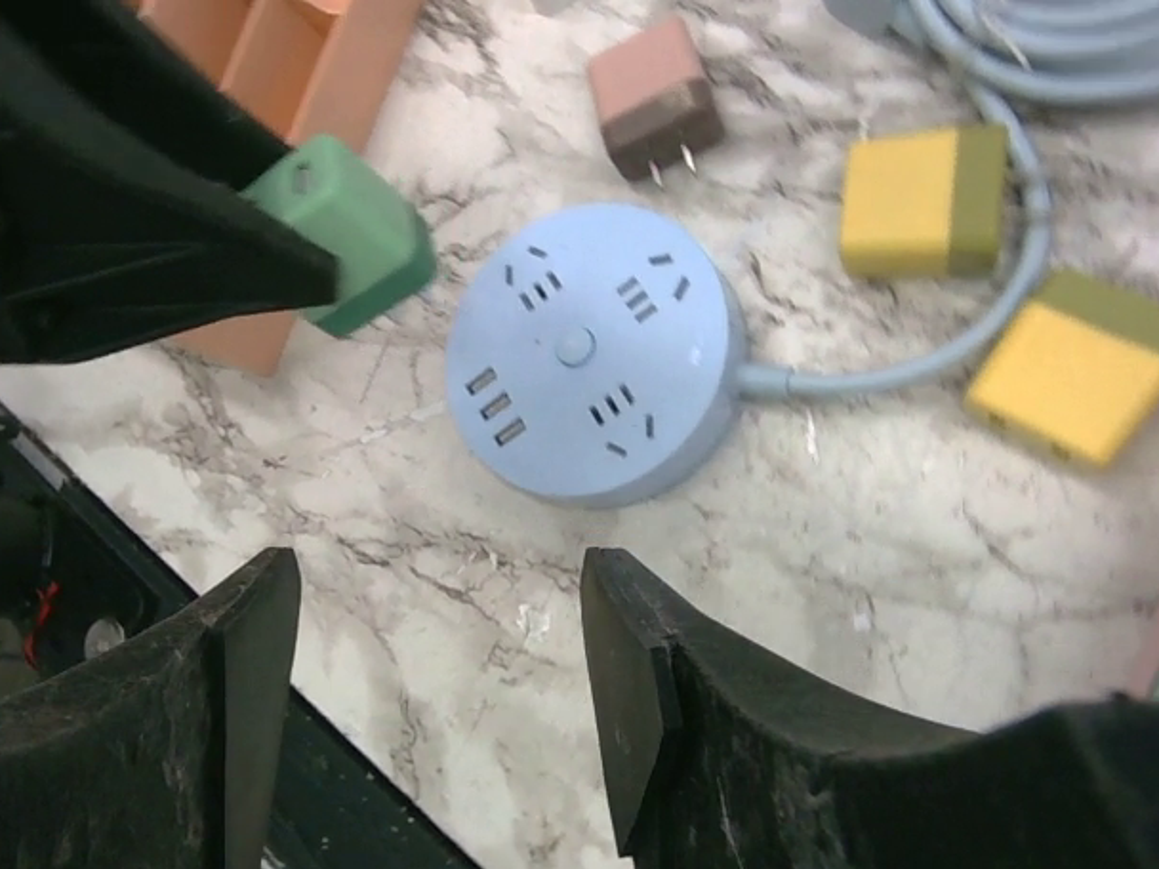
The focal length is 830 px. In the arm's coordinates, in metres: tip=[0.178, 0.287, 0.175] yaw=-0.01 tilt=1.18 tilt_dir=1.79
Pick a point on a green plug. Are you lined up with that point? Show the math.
Green plug: pixel (321, 191)
Spot straight below the gripper: (687, 611)
Error right in the image ≈ -0.044 m
Error up in the image ≈ 0.098 m
Image right, in the arm's axes = (cos(yaw), sin(yaw)) = (cos(-0.01), sin(-0.01)) = (1.000, -0.010)
Image up, in the arm's axes = (-sin(yaw), cos(yaw)) = (0.010, 1.000)
Move = error right * image right + error up * image up = -0.044 * (1.000, -0.010) + 0.098 * (0.010, 1.000) = (-0.043, 0.098) m
Goal = tip + move = (0.178, 0.287) + (-0.043, 0.098) = (0.135, 0.385) m
Length of the move = sqrt((-0.043)^2 + 0.098^2) = 0.107 m
Lined up (within 0.02 m)? 0.107 >= 0.02, so no
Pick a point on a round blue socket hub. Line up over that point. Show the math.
Round blue socket hub: pixel (595, 343)
Spot straight below the gripper: (687, 611)
Error right in the image ≈ -0.016 m
Error up in the image ≈ 0.091 m
Image right, in the arm's axes = (cos(yaw), sin(yaw)) = (cos(-0.01), sin(-0.01)) = (1.000, -0.010)
Image up, in the arm's axes = (-sin(yaw), cos(yaw)) = (0.010, 1.000)
Move = error right * image right + error up * image up = -0.016 * (1.000, -0.010) + 0.091 * (0.010, 1.000) = (-0.015, 0.091) m
Goal = tip + move = (0.178, 0.287) + (-0.015, 0.091) = (0.163, 0.378) m
Length of the move = sqrt((-0.015)^2 + 0.091^2) = 0.092 m
Lined up already (within 0.02 m)? 0.092 >= 0.02, so no
